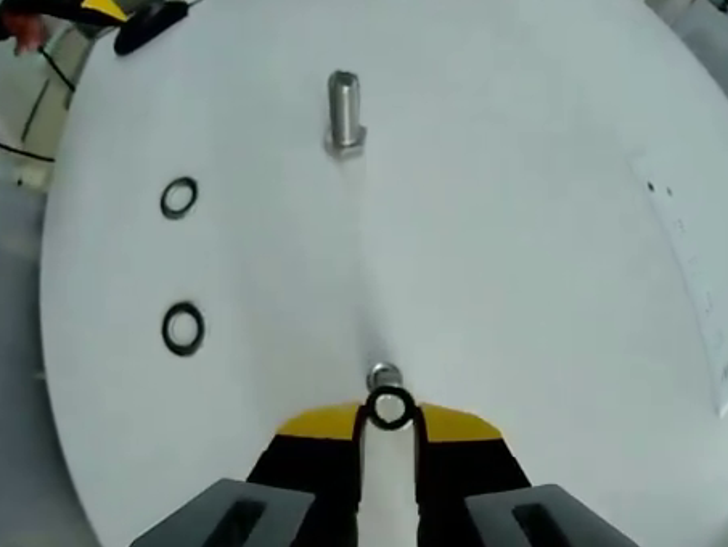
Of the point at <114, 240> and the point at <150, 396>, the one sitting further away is the point at <114, 240>.
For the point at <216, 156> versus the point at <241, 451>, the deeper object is the point at <216, 156>.
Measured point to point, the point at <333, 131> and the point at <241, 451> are 0.22 metres apart.
